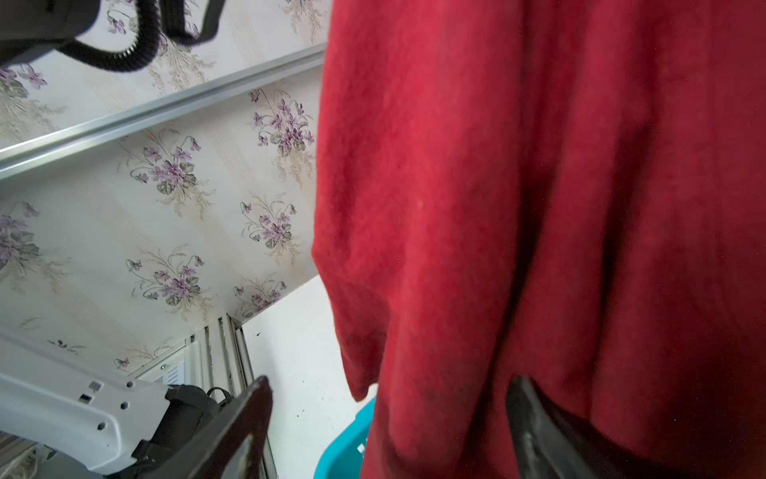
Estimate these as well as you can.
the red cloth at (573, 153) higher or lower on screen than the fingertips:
higher
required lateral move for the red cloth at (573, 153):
right
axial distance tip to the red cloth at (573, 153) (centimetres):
0.5
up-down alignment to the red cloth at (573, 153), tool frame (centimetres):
7.6 up
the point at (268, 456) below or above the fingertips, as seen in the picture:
below
